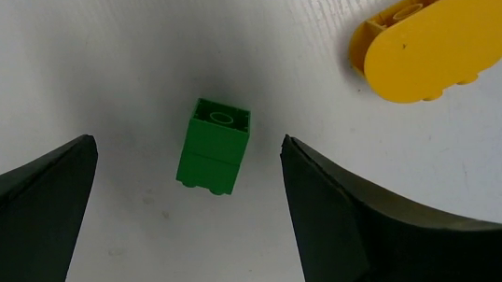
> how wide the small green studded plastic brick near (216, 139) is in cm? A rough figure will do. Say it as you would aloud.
three centimetres
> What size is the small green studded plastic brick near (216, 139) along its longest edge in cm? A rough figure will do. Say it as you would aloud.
five centimetres
